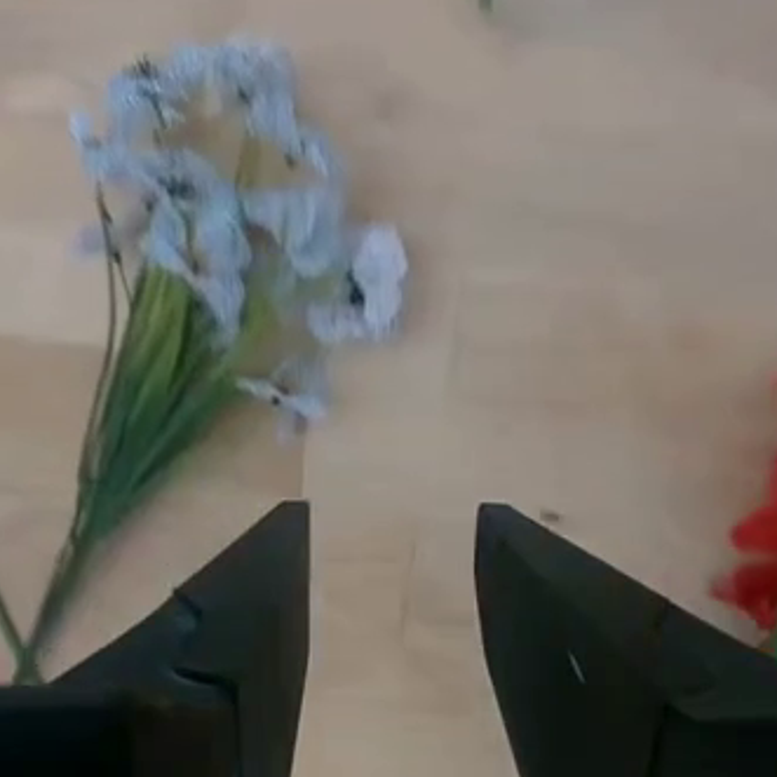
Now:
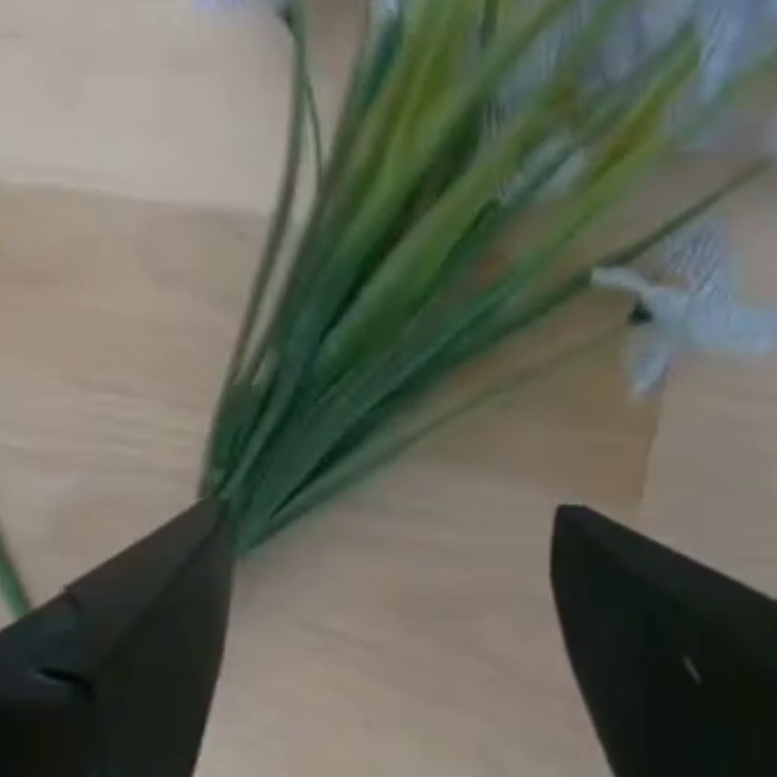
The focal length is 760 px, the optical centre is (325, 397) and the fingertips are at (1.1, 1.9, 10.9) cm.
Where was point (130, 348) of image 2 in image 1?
[40, 419]
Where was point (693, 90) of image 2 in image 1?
[271, 299]
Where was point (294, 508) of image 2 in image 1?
[129, 505]
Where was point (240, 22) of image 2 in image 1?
[93, 259]
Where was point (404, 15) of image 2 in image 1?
[152, 255]
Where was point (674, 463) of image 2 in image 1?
[306, 474]
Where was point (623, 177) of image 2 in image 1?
[251, 337]
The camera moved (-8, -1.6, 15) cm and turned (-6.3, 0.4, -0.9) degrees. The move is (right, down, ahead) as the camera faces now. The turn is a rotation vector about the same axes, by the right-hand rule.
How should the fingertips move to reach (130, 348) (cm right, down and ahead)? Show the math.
In image 1: (40, 419)
Lens distortion: small
With the camera's turn undone = (40, 419) rotated by (6.3, -0.4, 0.9) degrees = (33, 331)
Parallax in x = 33 - 130 = -97 px
Pixels from centre = 33 - 325 = -292 px
Depth = (focal length × move right - pixels from centre × move ahead) / parallax = (760 × (-8) - (-292) × 15) / (-97) = (-6080 - (-4380)) / (-97) = -1700 / (-97) = 17.5 cm
Right of the camera = (x - centre x) × depth / focal length = (130 - 325) × 17.5 / 760 = -4.5 cm
Down from the camera = (y - centre y) × depth / focal length = (348 - 397) × 17.5 / 760 = -1.1 cm
Offset = (right, down, depth) - fingertips = (-4.5, -1.1, 17.5) - (1.1, 1.9, 10.9) = (-5.6, -3.0, 6.6) cm
Between the fingers? no
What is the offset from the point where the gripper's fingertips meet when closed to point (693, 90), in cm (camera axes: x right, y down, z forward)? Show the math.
In image 1: (271, 299)
Lens distortion: small
With the camera's turn undone = (271, 299) rotated by (6.3, -0.4, 0.9) degrees = (267, 211)
Parallax in x = 267 - 693 = -426 px
Pixels from centre = 267 - 325 = -58 px
Depth = (focal length × move right - pixels from centre × move ahead) / parallax = (760 × (-8) - (-58) × 15) / (-426) = (-6080 - (-870)) / (-426) = -5210 / (-426) = 12.2 cm
Right of the camera = (x - centre x) × depth / focal length = (693 - 325) × 12.2 / 760 = 5.9 cm
Down from the camera = (y - centre y) × depth / focal length = (90 - 397) × 12.2 / 760 = -4.9 cm
Offset = (right, down, depth) - fingertips = (5.9, -4.9, 12.2) - (1.1, 1.9, 10.9) = (4.8, -6.8, 1.3) cm
Between the fingers? no
